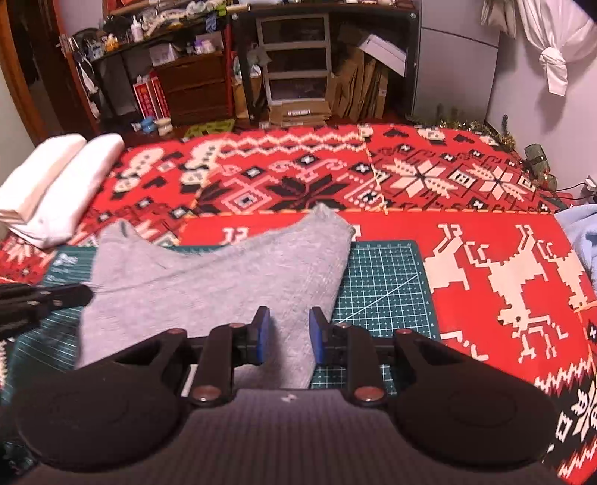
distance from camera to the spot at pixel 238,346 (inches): 3.5
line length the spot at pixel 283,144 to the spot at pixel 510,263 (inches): 13.7
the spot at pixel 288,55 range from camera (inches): 59.6
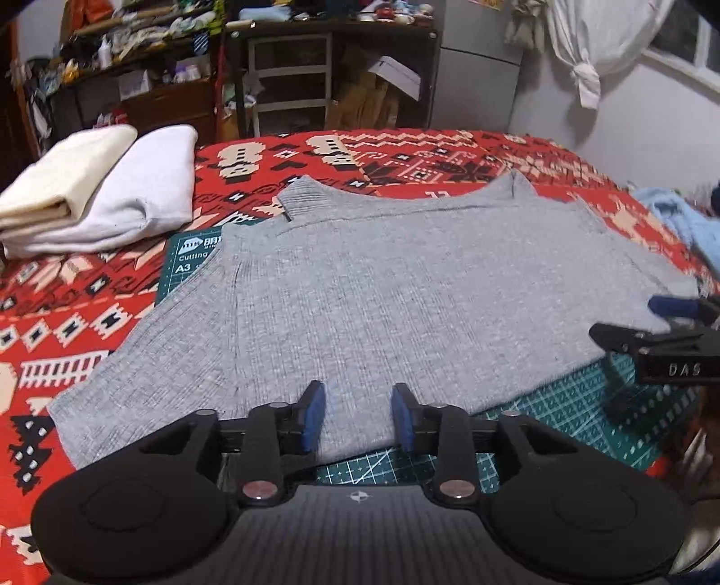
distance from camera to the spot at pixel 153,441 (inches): 2.9
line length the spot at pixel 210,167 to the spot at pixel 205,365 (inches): 12.6
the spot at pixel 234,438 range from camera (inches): 3.5
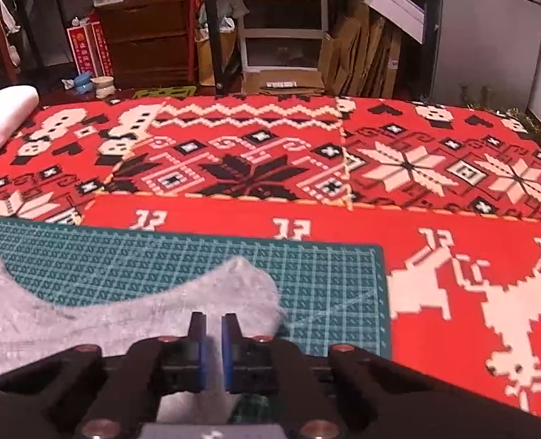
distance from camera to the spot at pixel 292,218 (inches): 11.3
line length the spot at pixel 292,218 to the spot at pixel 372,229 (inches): 2.5
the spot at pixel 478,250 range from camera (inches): 10.1
